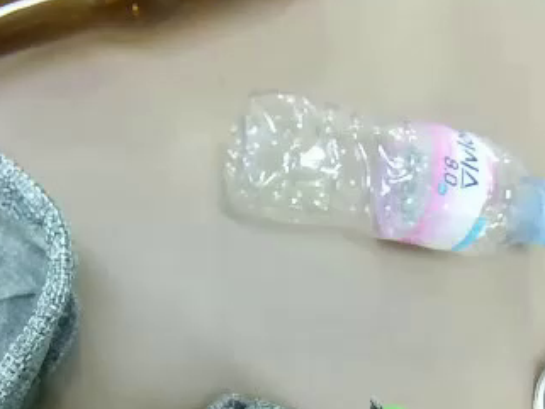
The range from the camera to the spot at pixel [218, 44] is 29.4cm.
The spot at pixel [423, 172] lies at roughly 29.1cm from the camera.
The spot at pixel [218, 44] lies at a distance from the spot at pixel [425, 348] of about 17.9cm.
The picture puts the spot at pixel [403, 38] at a depth of 32.8cm.
Looking through the camera, the spot at pixel [432, 197] is about 28.8cm away.
The distance from the camera to the spot at pixel [289, 304] is 27.5cm.
